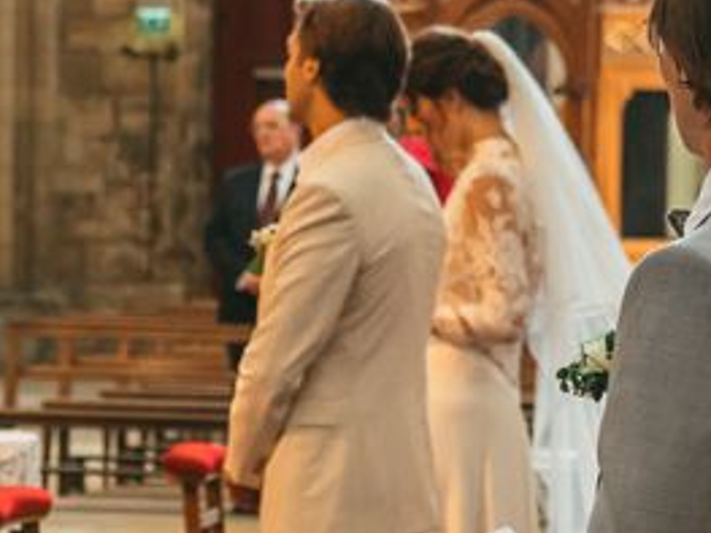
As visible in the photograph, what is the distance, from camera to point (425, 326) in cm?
587

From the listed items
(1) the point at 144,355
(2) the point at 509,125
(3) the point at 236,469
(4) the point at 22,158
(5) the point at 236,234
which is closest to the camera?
(3) the point at 236,469

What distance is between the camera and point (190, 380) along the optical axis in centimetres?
1661

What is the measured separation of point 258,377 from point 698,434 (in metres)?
2.79

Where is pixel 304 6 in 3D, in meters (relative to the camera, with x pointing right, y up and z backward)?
(-0.09, 0.47, -5.80)

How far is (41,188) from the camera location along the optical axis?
25.3 m

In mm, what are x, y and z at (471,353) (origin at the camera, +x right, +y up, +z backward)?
(251, -187, -6863)

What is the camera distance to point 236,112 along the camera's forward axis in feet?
86.7

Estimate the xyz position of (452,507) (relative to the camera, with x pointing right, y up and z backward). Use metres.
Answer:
(0.21, -0.52, -6.84)

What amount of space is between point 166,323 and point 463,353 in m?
11.0

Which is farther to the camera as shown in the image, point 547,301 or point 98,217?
point 98,217

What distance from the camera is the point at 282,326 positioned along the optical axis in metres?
5.59

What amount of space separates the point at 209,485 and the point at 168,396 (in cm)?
911

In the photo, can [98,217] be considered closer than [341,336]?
No

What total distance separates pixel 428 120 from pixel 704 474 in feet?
13.6

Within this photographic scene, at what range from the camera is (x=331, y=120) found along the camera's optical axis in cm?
581

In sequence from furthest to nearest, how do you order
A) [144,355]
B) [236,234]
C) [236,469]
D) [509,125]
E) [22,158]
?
[22,158], [144,355], [236,234], [509,125], [236,469]

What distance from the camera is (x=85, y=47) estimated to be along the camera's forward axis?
83.2ft

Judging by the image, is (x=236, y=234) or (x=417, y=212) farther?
(x=236, y=234)

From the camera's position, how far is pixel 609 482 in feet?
9.52

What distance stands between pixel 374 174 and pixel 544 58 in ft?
41.1

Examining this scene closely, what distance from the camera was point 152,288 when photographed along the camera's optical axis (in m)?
25.2

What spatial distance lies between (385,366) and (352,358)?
0.24 ft
